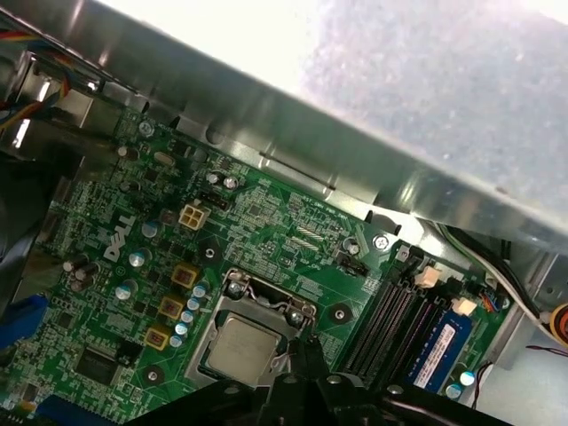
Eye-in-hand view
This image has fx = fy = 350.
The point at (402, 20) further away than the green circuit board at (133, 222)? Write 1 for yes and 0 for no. 0
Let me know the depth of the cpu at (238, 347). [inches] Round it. 7in
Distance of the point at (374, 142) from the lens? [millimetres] 40mm
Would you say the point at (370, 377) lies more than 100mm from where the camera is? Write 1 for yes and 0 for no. 1
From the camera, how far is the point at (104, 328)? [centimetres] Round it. 19cm
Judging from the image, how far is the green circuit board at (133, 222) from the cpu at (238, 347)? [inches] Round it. 3in
